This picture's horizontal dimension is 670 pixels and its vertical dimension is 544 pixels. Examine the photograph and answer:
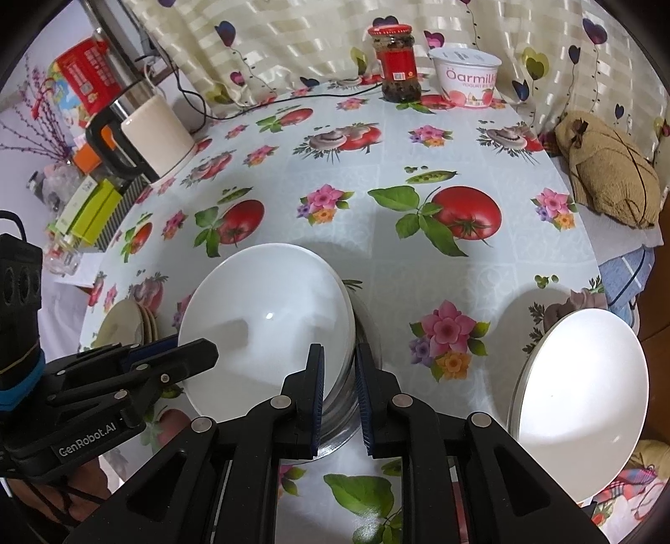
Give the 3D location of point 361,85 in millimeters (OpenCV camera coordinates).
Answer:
(53, -395, 397)

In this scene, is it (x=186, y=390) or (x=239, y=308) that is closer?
(x=186, y=390)

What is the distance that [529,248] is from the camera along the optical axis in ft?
0.569

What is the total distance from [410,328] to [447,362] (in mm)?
37

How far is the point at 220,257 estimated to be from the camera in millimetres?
264

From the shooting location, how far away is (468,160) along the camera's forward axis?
0.769 ft

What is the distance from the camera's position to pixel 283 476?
0.491 ft

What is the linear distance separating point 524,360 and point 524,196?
0.162 m

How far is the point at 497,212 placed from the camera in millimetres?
197

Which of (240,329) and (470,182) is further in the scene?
(470,182)

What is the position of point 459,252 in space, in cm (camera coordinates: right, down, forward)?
(10.1, -2.6, 19.1)

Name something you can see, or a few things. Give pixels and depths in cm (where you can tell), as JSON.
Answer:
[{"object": "white bowl", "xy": [268, 301], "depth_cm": 16.9}, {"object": "kettle", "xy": [155, 134], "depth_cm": 35.2}, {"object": "red-lidded jar", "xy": [395, 63]}, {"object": "steel bowl", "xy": [341, 419]}, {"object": "burlap bag", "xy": [606, 180]}, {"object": "yogurt tub", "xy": [466, 80]}]

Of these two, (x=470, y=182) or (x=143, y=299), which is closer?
(x=470, y=182)

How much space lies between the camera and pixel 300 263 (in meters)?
0.148

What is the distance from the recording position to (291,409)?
0.246 feet

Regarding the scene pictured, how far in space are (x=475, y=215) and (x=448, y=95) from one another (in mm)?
250

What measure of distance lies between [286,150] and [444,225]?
0.819ft

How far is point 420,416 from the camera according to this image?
7.0 centimetres
